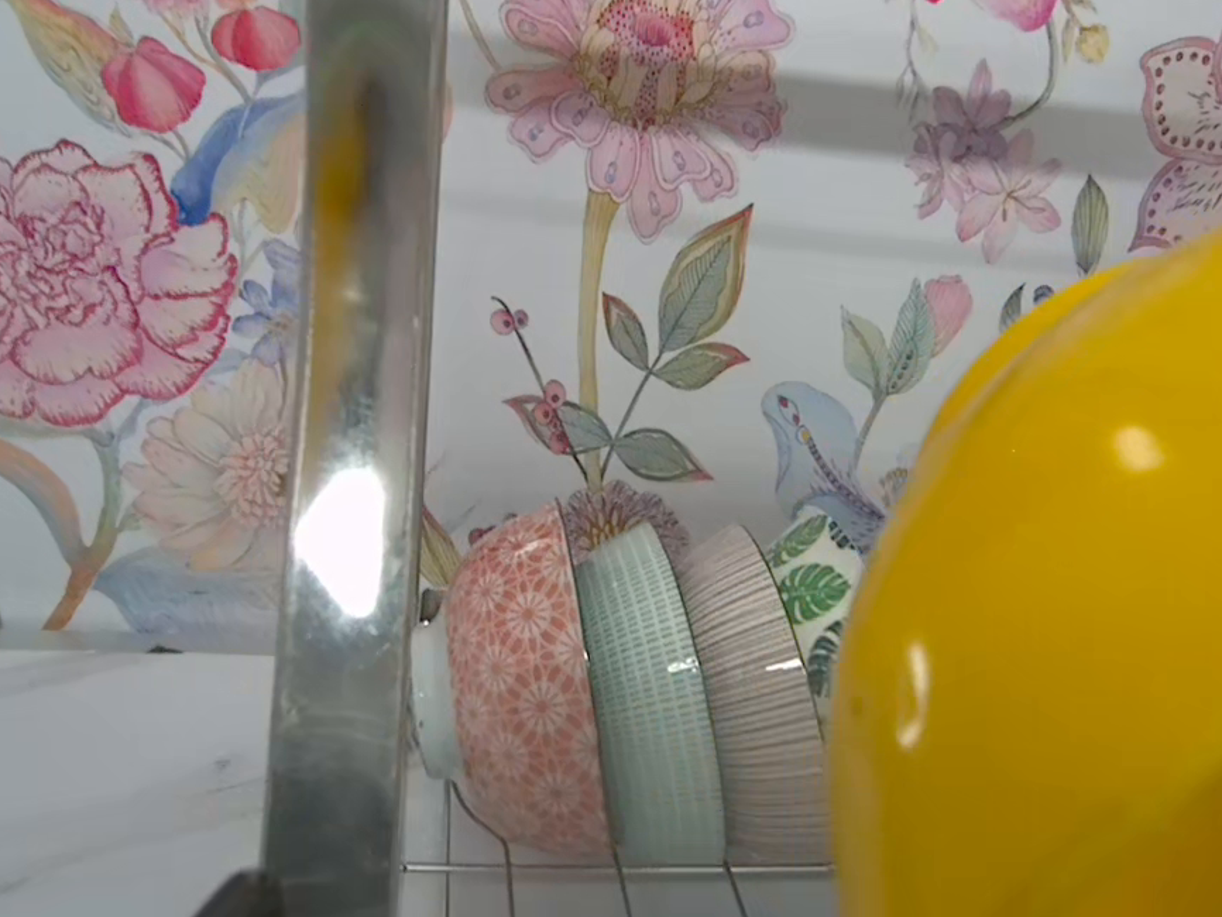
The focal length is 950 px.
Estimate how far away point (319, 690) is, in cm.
14.4
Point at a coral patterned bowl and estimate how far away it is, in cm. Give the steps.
Location: (517, 646)
Endpoints: (454, 696), (589, 680)
Span in pixels = √((589 − 454)² + (696 − 680)²) = 136 px
Real span ≈ 4.3 cm
Distance from the camera = focal length × real span / span in pixels = 950 × 4.3 / 136 = 30.0 cm
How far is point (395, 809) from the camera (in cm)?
14.5
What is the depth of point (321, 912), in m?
0.14
